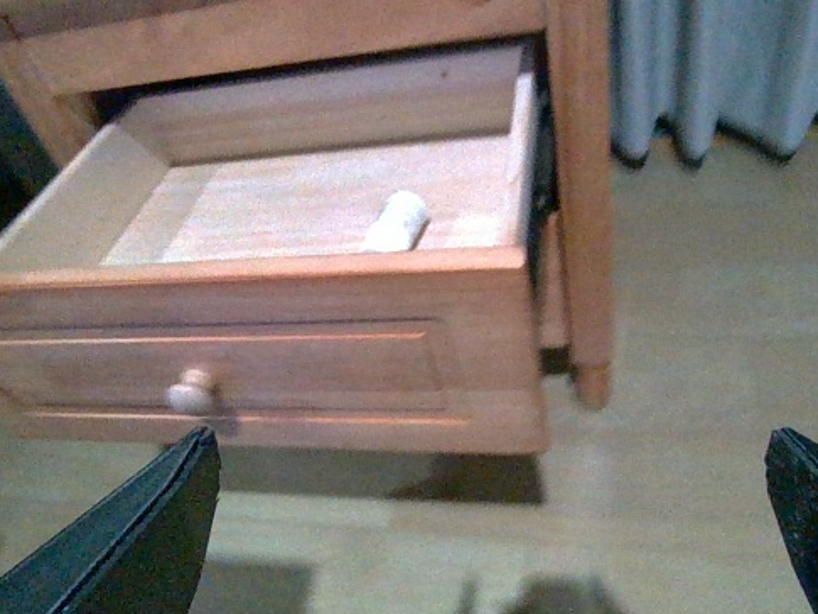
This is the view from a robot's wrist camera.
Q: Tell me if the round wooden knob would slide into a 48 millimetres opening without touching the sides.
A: Yes.
